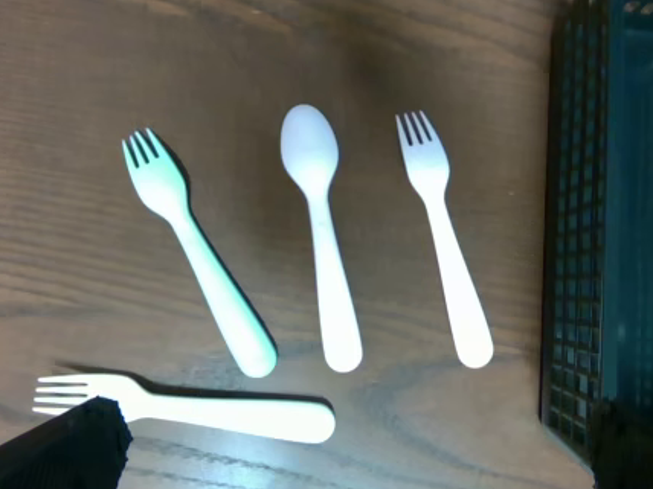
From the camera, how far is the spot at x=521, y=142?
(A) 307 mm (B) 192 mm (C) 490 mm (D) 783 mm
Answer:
(A) 307 mm
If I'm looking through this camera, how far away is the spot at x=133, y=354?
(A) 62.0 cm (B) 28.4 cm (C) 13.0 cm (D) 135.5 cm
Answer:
(B) 28.4 cm
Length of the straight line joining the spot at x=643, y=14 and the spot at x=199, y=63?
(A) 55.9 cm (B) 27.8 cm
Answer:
(B) 27.8 cm
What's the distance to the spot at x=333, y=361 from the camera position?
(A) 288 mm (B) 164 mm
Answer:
(A) 288 mm
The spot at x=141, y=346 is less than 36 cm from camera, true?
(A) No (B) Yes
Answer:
(B) Yes
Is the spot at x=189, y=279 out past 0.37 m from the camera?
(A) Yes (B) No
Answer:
(B) No
